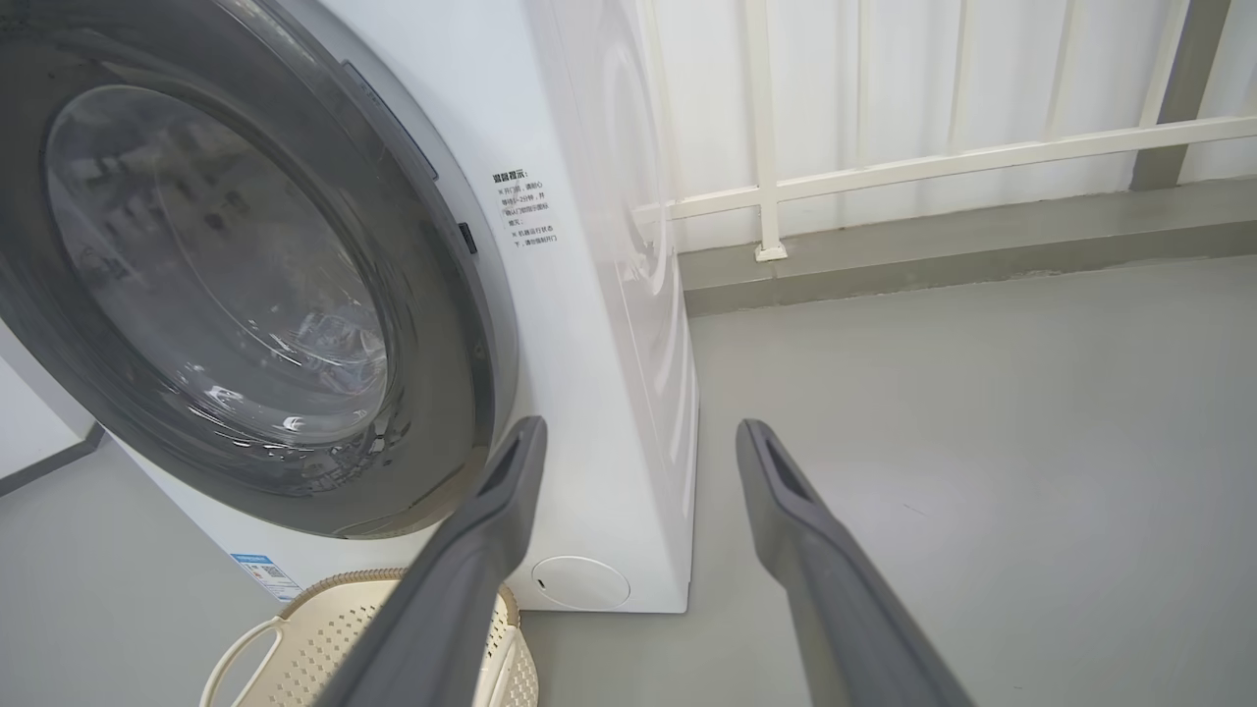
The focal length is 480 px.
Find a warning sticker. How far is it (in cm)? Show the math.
Location: (521, 190)
Endpoints: (501, 214), (547, 201)
Span in the image = √((547 − 501)² + (214 − 201)²) = 48 px
True span ≈ 3.1 cm
Depth = focal length × true span ÷ span in the image = 480 × 3.1 ÷ 48 = 31.0 cm
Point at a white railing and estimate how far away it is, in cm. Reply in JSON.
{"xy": [1150, 135], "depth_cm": 95.4}
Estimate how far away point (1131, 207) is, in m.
1.035
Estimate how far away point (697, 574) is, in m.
0.614
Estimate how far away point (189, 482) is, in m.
0.483
